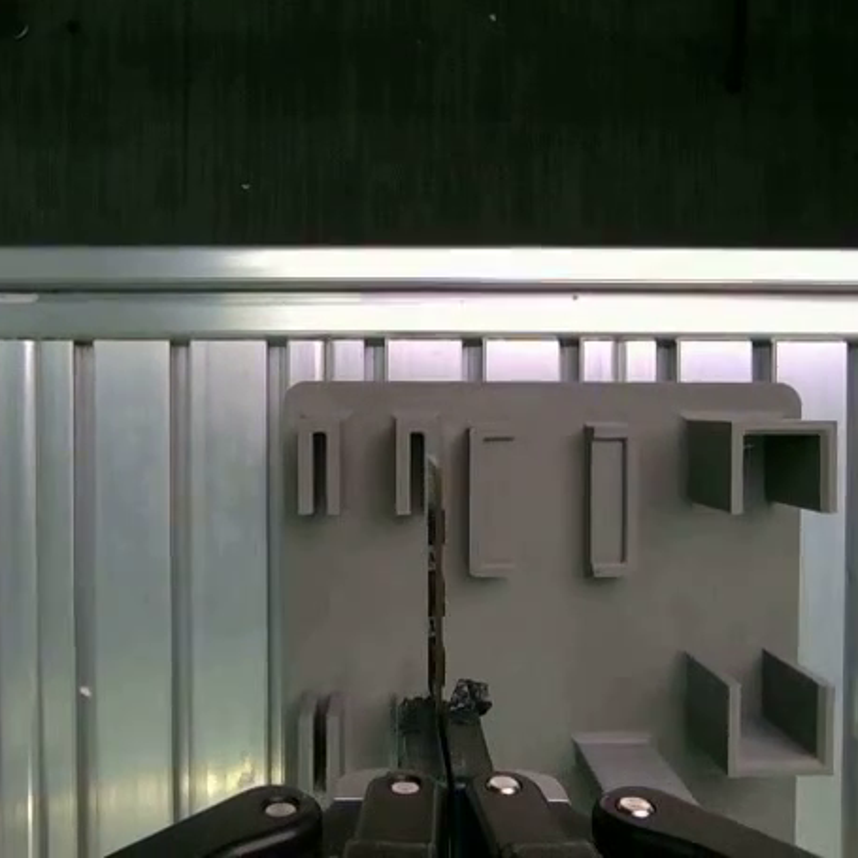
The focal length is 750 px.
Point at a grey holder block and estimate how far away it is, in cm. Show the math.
Position in the image: (777, 734)
Edges: (687, 716), (832, 711)
Apparent span = √((832 - 687)² + (716 - 711)²) = 145 px
True span ≈ 5.0 cm
Depth = focal length × true span / apparent span = 750 × 5.0 / 145 = 25.9 cm
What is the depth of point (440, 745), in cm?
13.8
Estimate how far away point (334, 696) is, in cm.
29.3
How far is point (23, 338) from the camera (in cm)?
30.1
